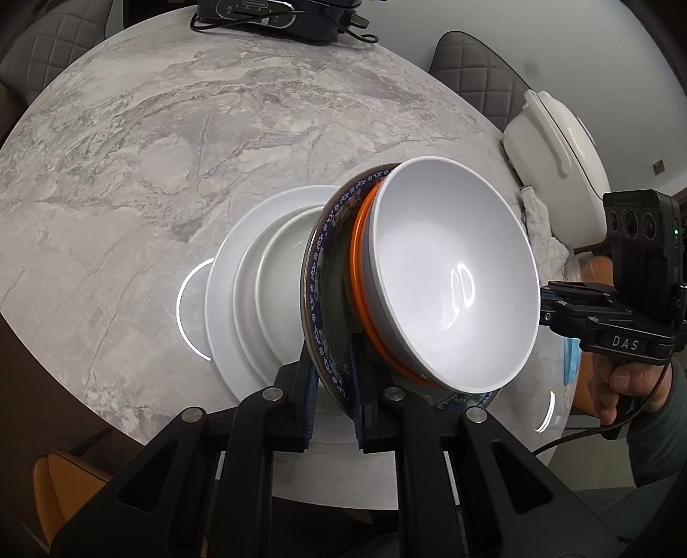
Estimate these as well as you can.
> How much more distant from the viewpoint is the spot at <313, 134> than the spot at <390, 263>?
15.7 centimeters.
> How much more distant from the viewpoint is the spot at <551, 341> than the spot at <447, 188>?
23.4 centimeters.
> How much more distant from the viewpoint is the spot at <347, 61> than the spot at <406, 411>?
29.8 centimeters.
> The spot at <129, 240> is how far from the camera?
18.1 centimeters.
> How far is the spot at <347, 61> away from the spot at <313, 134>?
24.5 centimeters.
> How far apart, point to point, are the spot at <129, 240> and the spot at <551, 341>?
63.1 centimeters.
